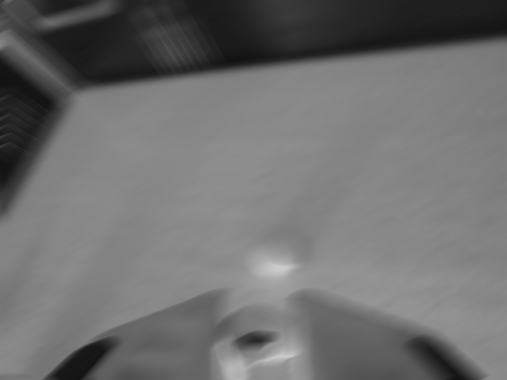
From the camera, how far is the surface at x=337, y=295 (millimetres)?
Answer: around 346 millimeters
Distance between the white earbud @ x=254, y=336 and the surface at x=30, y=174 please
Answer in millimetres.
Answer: around 761 millimeters
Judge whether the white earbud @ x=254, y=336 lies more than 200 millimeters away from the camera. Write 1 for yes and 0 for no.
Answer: 0
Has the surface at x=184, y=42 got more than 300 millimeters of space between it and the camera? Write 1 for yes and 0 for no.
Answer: 1
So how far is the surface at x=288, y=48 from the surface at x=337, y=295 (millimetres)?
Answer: around 425 millimeters
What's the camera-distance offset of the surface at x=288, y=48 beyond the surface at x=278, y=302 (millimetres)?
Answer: around 185 millimeters
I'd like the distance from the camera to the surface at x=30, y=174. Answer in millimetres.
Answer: around 664 millimeters
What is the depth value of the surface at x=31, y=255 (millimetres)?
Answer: around 546 millimeters
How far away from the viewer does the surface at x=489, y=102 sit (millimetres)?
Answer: around 387 millimeters
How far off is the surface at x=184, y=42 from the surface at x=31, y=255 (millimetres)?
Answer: around 480 millimeters
